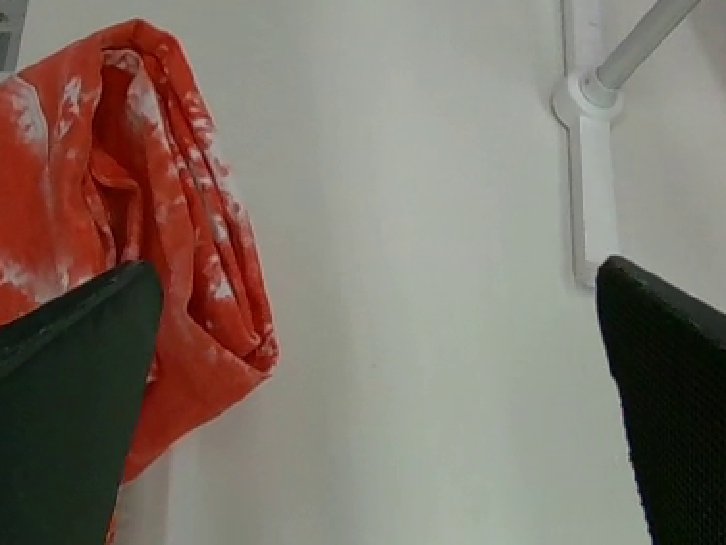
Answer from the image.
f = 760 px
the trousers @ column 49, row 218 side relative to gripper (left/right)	Left.
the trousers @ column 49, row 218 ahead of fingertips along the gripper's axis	16 centimetres.
